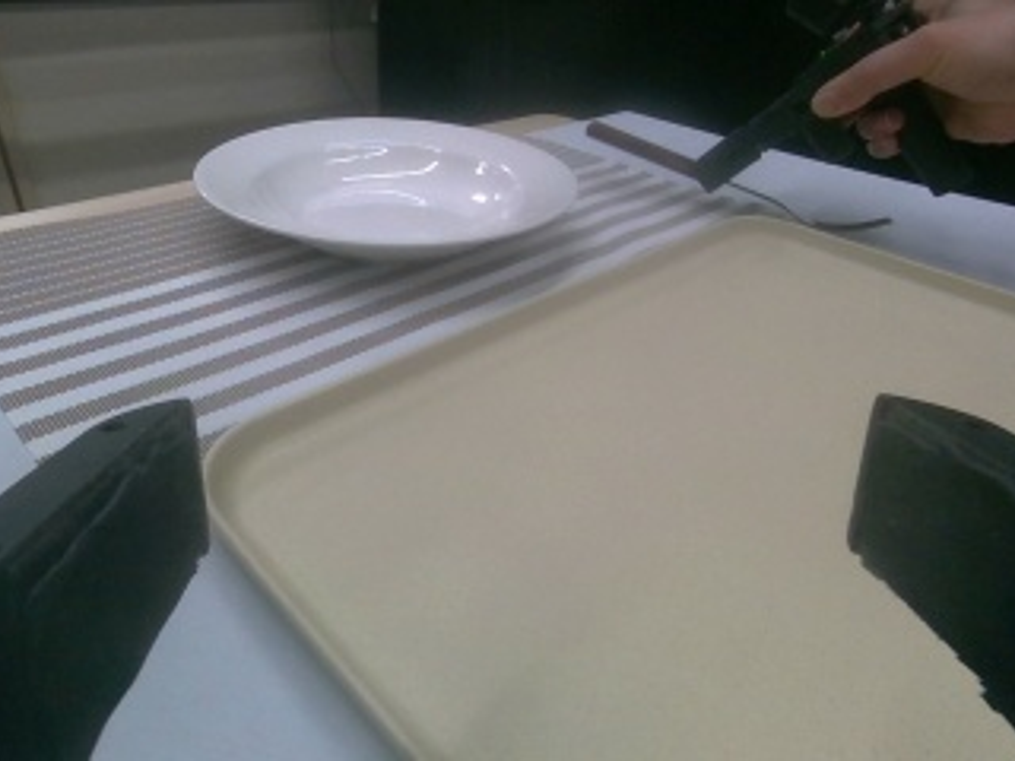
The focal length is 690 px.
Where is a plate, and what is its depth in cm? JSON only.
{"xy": [388, 175], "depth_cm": 45.0}
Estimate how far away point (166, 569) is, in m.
0.080
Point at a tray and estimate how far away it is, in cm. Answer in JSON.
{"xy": [670, 442], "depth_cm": 25.2}
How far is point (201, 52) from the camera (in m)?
1.465
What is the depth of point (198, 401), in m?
0.261
